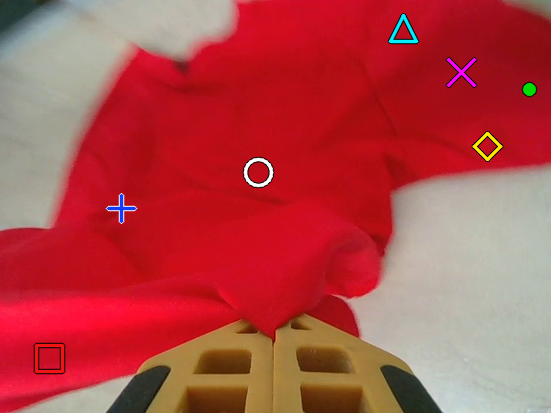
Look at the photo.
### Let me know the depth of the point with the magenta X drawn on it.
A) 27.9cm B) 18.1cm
A) 27.9cm

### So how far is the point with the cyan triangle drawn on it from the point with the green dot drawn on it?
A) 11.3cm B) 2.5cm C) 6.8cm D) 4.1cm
A) 11.3cm

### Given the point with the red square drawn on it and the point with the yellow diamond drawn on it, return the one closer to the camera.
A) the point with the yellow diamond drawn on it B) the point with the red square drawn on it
B) the point with the red square drawn on it

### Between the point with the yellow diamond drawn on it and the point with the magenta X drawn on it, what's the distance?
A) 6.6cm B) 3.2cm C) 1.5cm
A) 6.6cm

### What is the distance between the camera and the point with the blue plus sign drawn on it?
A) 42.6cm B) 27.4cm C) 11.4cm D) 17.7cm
A) 42.6cm

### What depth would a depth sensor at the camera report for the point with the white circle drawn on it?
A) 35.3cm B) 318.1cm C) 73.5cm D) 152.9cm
A) 35.3cm

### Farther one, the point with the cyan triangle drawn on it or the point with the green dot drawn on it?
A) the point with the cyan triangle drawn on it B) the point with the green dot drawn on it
A) the point with the cyan triangle drawn on it

